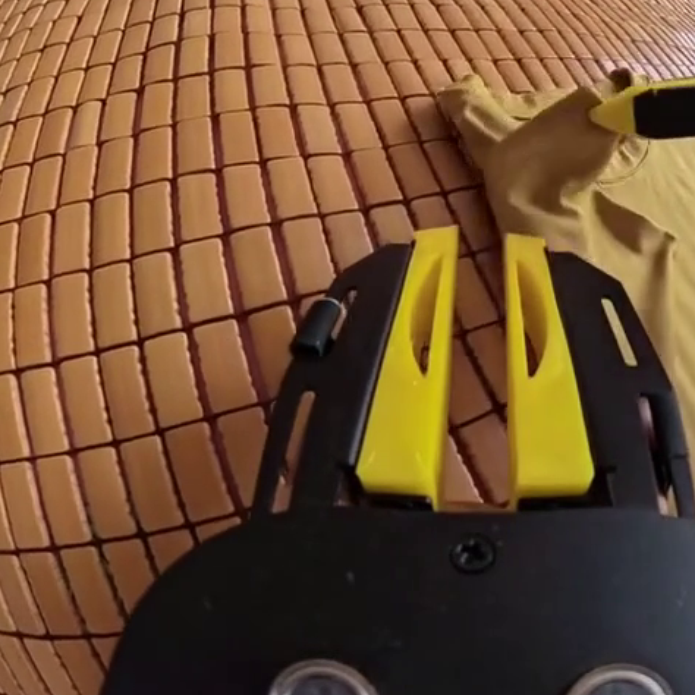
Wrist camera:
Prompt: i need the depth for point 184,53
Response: It's roughly 23.1 centimeters from the lens.

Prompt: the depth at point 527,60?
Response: Point 527,60 sits about 26.1 centimeters away.

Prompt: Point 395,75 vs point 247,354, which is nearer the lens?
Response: Point 247,354 is closest.

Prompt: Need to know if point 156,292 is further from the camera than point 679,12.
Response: no

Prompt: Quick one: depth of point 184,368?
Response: Roughly 18.5 centimeters.

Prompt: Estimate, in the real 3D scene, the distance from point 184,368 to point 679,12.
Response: Straight line: 79.2 centimeters.

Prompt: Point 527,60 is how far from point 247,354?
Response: approx 31.1 centimeters

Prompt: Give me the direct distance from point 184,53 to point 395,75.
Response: It comes to 15.1 centimeters.

